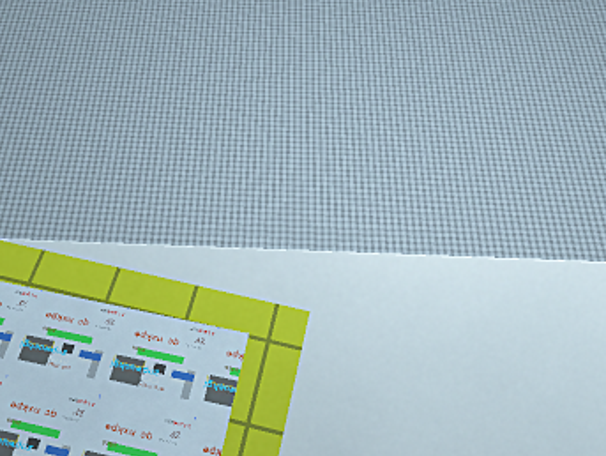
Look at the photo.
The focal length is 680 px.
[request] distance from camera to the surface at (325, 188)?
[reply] ~1.31 m
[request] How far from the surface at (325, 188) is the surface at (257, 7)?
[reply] ~0.50 m
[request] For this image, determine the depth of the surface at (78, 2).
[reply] ~1.51 m
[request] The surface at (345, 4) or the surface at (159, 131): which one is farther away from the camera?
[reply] the surface at (345, 4)
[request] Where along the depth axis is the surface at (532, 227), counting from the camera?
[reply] ~1.30 m
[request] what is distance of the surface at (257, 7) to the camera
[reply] ~1.54 m
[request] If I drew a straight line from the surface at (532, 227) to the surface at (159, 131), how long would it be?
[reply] ~0.73 m
